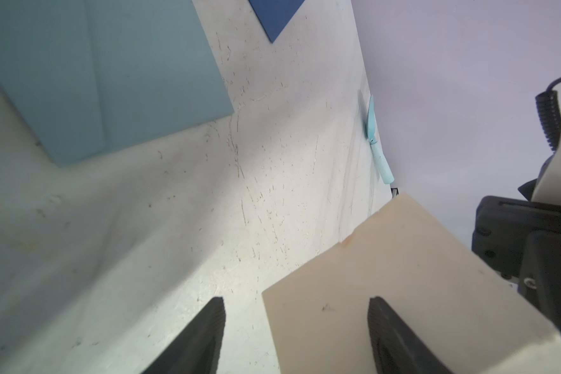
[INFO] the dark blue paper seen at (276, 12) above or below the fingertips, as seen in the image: above
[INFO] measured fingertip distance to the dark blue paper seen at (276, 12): 27.0 cm
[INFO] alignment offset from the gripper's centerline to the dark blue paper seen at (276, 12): left 2.5 cm, then up 14.3 cm
